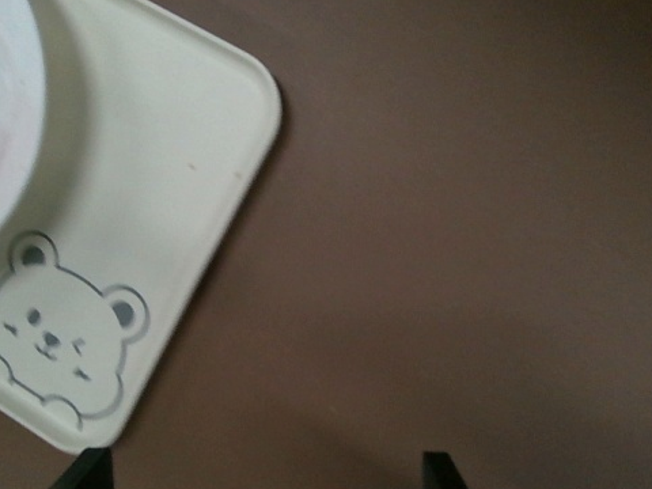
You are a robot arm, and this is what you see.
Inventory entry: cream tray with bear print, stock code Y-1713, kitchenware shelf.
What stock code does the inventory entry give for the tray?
The stock code given is Y-1713.

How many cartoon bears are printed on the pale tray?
One bear.

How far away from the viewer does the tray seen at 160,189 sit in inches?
12.1 in.

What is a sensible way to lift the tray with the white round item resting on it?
Grip it by opposite edges and keep it level so the item on top doesn't slide off.

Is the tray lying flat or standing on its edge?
The tray is lying flat on the brown surface.

